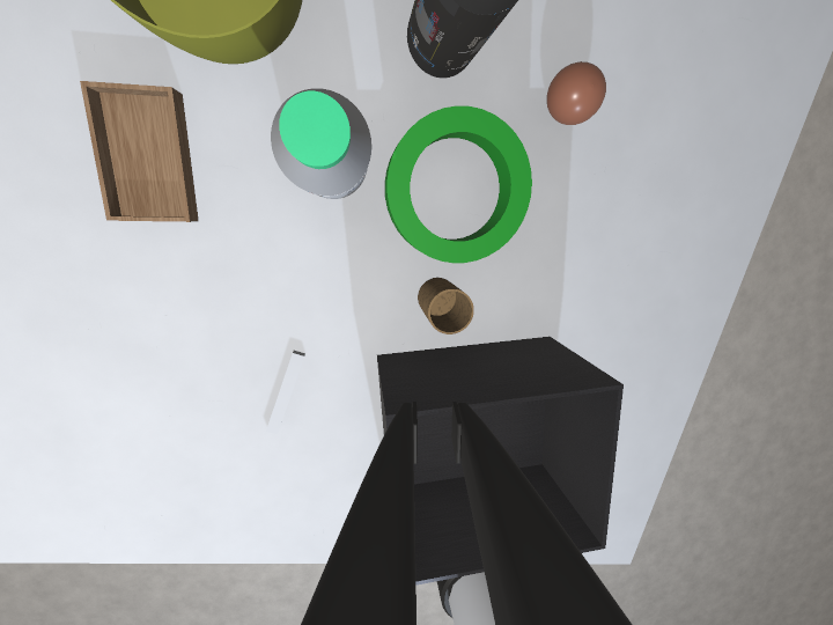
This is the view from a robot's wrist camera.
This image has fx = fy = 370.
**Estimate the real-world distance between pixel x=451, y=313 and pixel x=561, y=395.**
11 cm.

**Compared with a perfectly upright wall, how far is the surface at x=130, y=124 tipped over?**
90 deg.

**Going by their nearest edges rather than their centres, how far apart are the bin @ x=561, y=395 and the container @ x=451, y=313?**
3 cm.

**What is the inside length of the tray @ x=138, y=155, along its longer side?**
8 cm.

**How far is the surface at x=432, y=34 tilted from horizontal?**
90 deg.

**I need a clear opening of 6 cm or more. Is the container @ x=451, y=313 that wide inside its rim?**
No.

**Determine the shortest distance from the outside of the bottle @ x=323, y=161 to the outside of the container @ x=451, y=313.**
9 cm.

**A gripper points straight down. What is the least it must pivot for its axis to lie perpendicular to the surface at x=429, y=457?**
0 deg.

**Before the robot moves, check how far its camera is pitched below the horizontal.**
72 deg.

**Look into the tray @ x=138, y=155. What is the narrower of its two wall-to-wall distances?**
5 cm.

